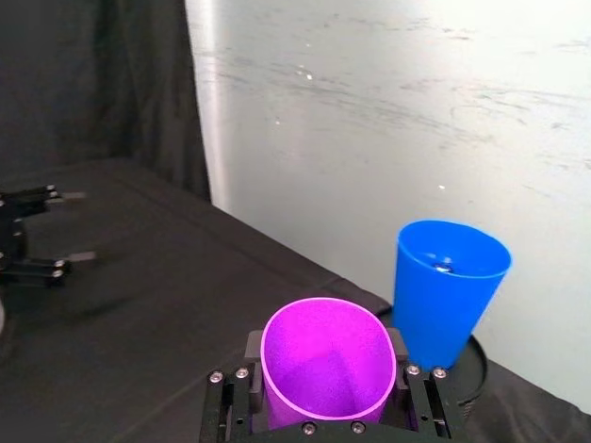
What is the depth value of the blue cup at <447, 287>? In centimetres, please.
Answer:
19.1 cm.
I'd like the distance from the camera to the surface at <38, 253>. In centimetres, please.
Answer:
48.0 cm.
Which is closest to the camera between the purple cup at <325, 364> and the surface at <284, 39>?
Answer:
The purple cup at <325, 364>.
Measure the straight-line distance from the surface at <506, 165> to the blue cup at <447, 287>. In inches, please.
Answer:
18.6 in.
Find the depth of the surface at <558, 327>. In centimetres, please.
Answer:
60.2 cm.
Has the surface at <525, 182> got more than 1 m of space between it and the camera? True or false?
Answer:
False.
